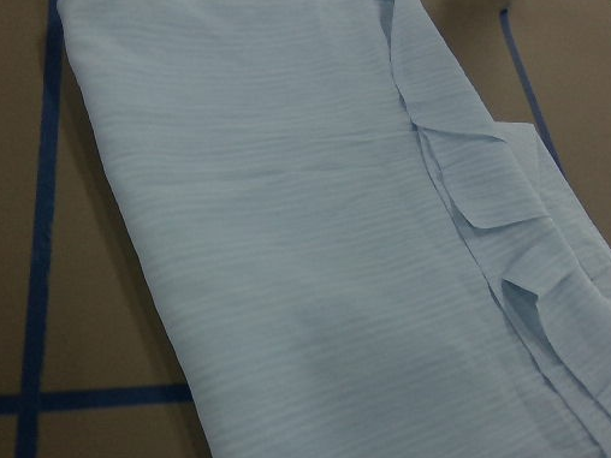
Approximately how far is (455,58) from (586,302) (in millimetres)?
224

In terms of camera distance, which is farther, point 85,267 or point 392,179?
point 392,179

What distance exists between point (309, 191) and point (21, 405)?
213 millimetres

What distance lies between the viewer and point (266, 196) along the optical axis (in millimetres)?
366

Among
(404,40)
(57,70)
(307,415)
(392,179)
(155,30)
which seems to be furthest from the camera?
(404,40)

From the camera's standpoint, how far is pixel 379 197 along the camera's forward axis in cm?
39.8

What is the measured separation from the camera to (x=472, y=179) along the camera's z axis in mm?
436

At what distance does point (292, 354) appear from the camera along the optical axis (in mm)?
312

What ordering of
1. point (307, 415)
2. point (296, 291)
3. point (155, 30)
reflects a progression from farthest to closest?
point (155, 30) → point (296, 291) → point (307, 415)

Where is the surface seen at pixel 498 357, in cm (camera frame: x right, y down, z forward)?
(12.4, 8.3, 36.5)

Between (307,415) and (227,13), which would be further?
(227,13)

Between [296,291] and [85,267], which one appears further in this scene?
[296,291]

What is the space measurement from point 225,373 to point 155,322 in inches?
1.94

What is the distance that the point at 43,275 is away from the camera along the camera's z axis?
0.296m

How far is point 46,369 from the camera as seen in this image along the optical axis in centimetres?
27.5

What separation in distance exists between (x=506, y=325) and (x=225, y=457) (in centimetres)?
20.9

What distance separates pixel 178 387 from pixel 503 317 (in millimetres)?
220

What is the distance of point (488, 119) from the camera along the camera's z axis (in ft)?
1.537

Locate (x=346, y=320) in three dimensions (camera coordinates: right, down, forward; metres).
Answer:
(0.025, 0.055, 0.336)

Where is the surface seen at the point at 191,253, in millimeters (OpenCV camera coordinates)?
(-66, 14, 324)

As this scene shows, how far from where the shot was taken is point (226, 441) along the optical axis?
0.909ft

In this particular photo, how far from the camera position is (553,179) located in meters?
0.471

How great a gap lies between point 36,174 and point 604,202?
438mm
